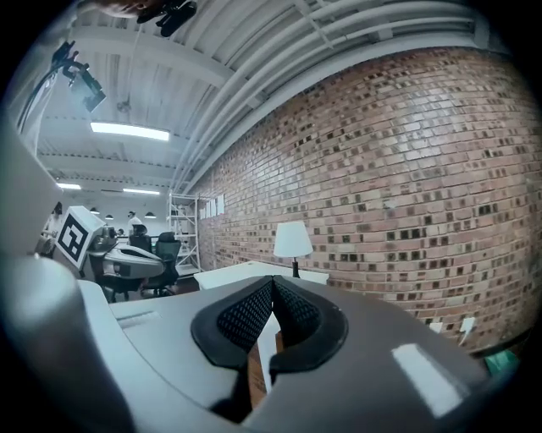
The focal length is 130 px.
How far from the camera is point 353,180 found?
702 mm

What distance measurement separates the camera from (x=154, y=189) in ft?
12.390

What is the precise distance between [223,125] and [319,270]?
2.031 meters

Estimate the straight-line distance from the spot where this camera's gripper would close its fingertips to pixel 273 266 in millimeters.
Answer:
1022

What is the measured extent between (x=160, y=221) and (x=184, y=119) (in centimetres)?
410.6

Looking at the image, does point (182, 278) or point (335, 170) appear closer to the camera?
point (335, 170)

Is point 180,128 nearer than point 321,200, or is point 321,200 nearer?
point 321,200

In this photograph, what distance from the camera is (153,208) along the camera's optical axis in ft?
12.443

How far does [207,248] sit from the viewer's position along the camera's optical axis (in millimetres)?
2228

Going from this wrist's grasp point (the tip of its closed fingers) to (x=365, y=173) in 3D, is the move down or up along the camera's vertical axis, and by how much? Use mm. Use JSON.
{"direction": "up", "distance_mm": 289}

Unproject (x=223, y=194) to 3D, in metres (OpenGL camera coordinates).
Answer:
(-0.722, 0.280, -1.819)

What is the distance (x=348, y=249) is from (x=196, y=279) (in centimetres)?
107.5

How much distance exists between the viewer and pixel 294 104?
1.023 metres

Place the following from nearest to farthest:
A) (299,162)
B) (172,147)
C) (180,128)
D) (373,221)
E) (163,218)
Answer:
(373,221)
(299,162)
(180,128)
(172,147)
(163,218)

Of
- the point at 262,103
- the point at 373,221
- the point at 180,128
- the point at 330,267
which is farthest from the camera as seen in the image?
the point at 180,128

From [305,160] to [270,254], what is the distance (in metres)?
0.869

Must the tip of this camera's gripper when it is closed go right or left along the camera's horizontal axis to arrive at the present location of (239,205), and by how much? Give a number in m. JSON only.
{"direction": "left", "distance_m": 0.397}

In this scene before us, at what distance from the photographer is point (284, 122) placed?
1.097 m

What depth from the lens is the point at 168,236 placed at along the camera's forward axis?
1.763m

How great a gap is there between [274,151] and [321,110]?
554 mm

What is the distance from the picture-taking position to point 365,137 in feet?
2.090

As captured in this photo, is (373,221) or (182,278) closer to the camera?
(373,221)

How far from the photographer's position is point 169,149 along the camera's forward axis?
2300mm

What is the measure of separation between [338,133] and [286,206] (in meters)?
0.683

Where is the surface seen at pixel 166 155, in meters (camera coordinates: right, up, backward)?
(-2.660, 1.450, -2.494)

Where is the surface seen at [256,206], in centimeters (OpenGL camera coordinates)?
(-16.9, 6.3, -130.3)

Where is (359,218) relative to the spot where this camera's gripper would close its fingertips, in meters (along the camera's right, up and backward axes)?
(0.523, 0.019, -0.566)
